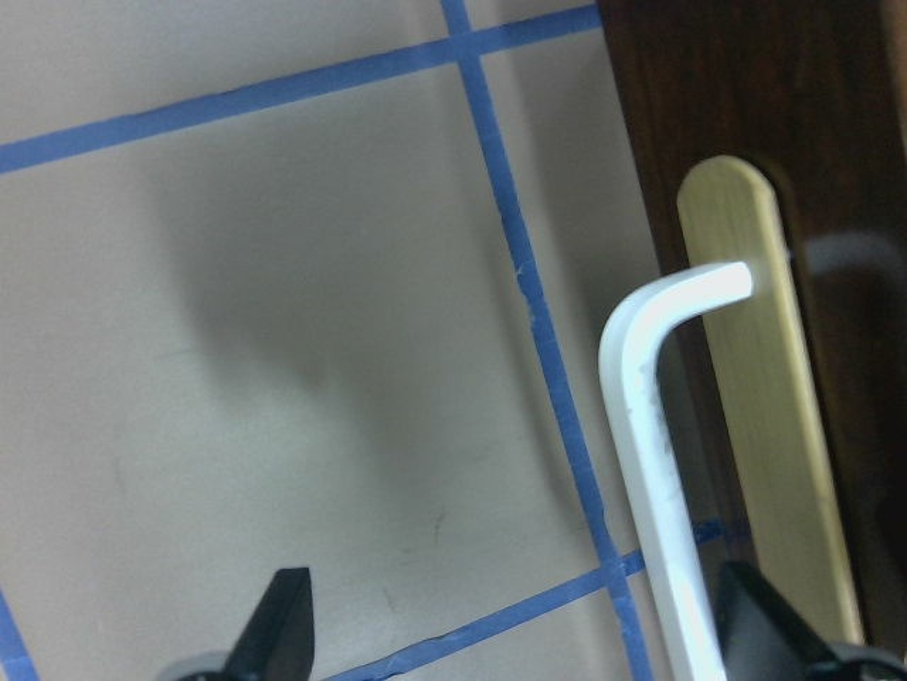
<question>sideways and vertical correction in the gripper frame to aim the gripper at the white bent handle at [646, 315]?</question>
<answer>The gripper should go 4.0 cm right and 6.2 cm up.</answer>
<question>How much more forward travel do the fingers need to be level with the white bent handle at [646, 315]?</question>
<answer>3.0 cm in the pointing direction.</answer>
